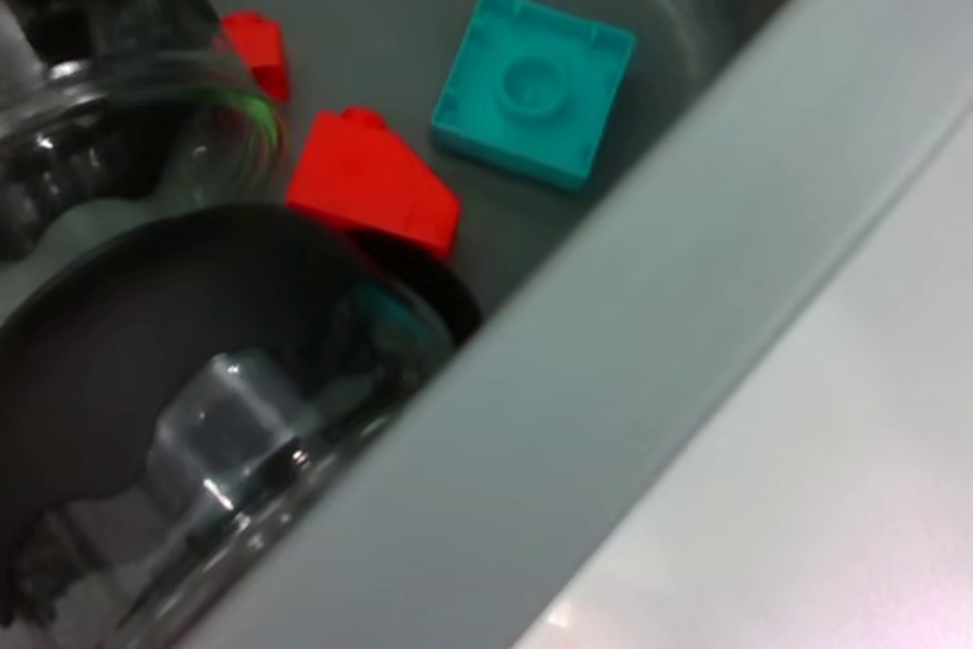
To drag the red block at x=360, y=177 across to the blue block at x=539, y=70, does it go up or down in the image? -> Up.
To reach the blue block at x=539, y=70, which way would the red block at x=360, y=177 need to slide across the image, right or left? -> Right.
Is the red block at x=360, y=177 too wide for the robot's fingers, which open to 0.8 cm? Write 1 for yes and 0 for no. -> 1
